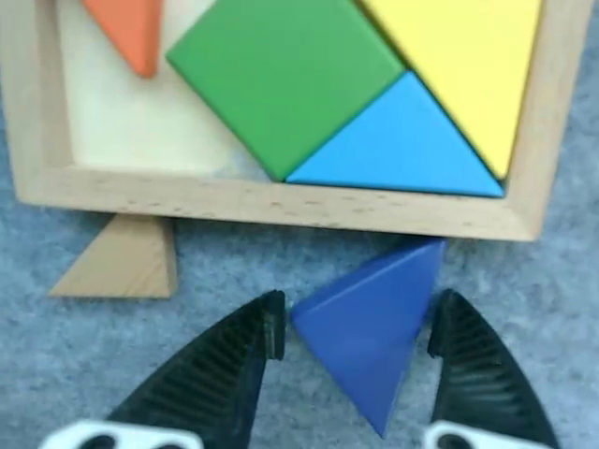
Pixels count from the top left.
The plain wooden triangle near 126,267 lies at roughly 110 millimeters from the camera.
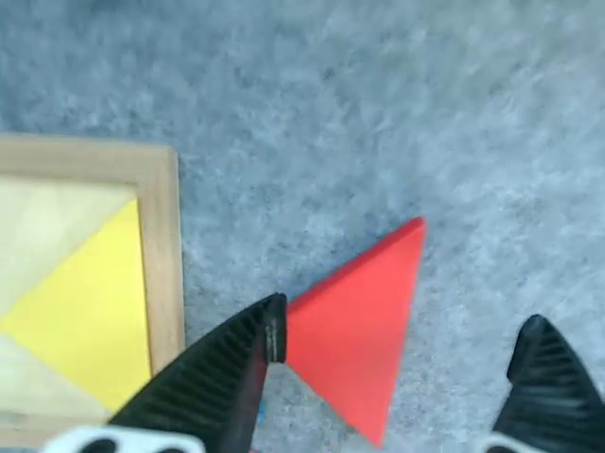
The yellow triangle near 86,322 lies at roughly 143 millimeters from the camera.
